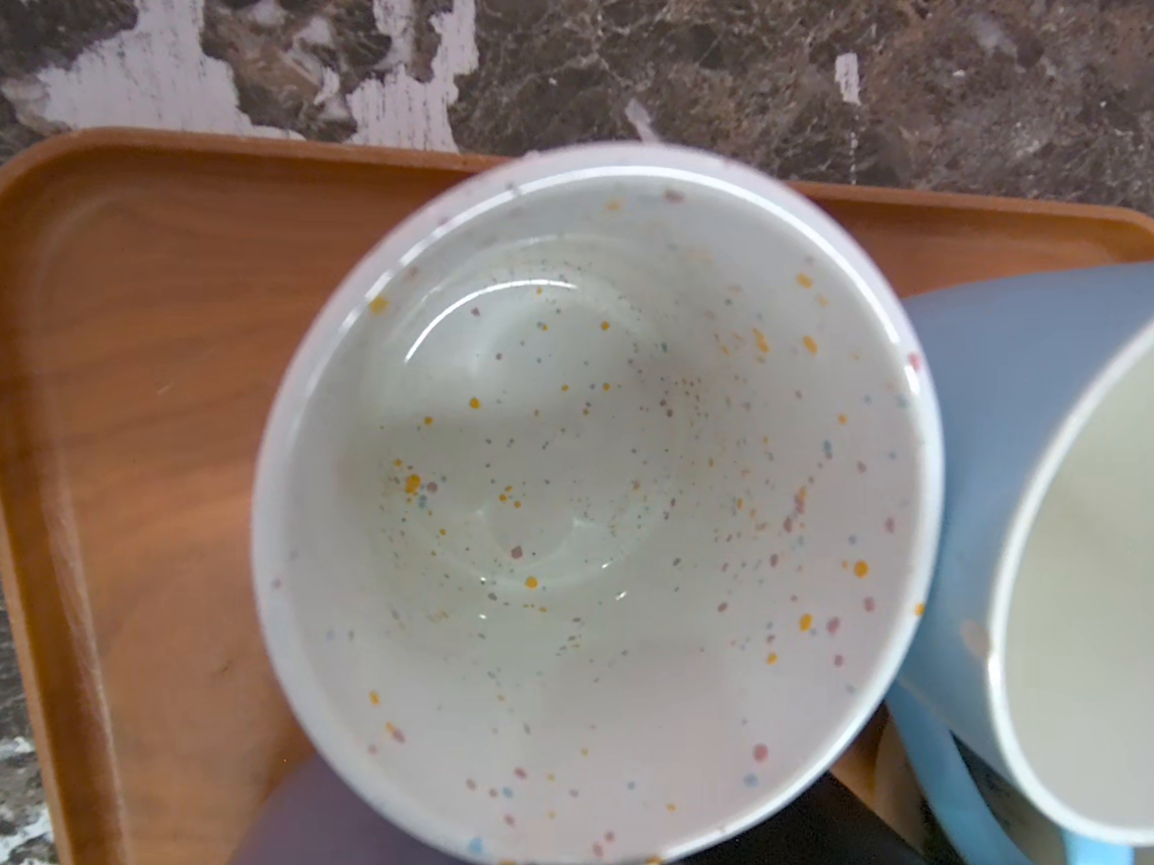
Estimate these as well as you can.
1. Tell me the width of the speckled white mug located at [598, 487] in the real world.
8.8 cm
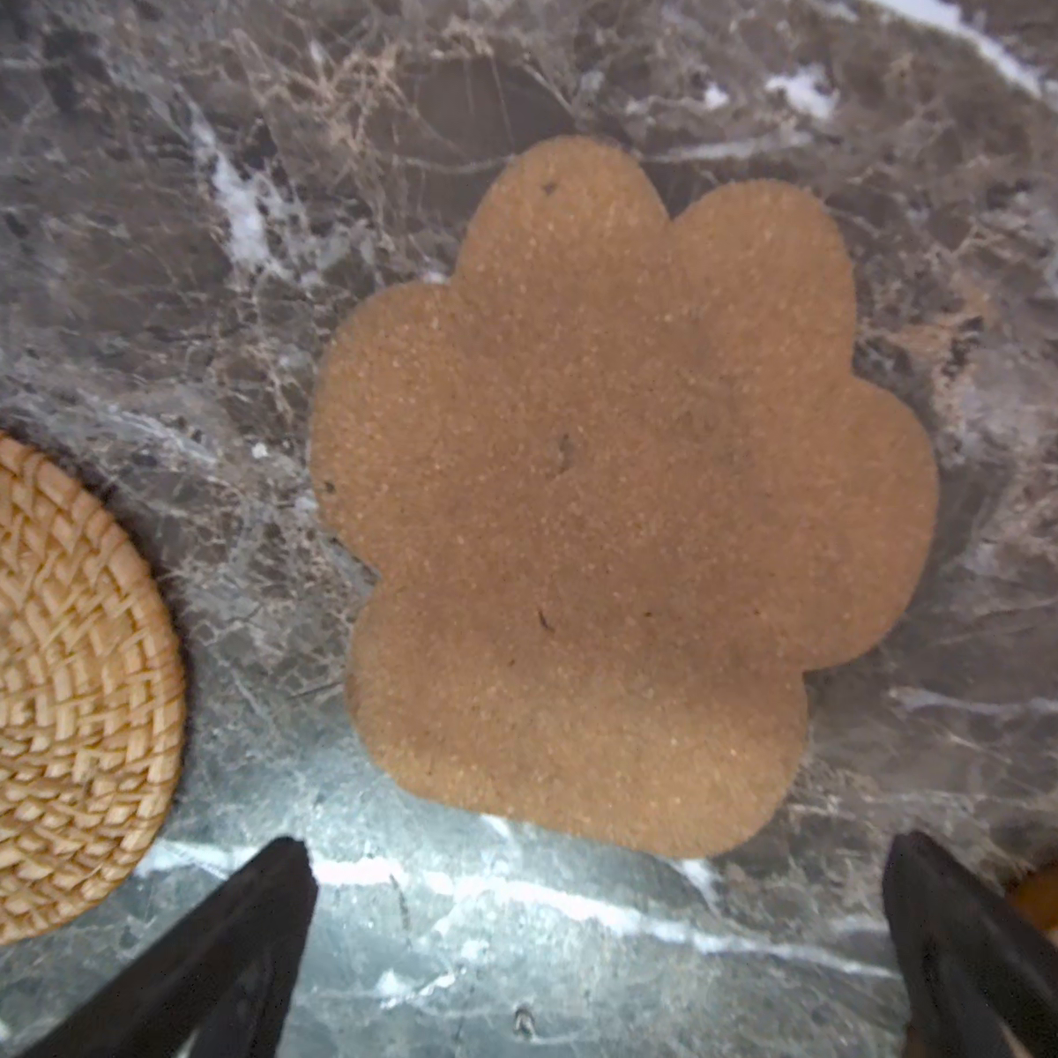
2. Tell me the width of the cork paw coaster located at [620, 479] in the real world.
11.7 cm
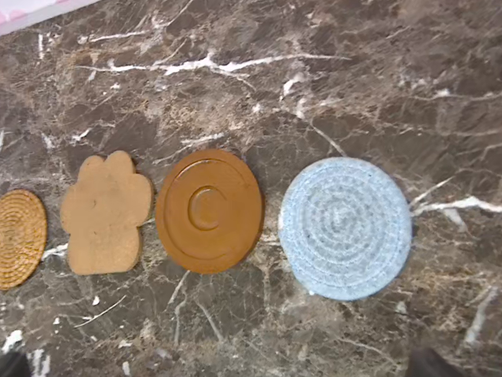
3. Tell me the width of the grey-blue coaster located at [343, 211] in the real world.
10.3 cm
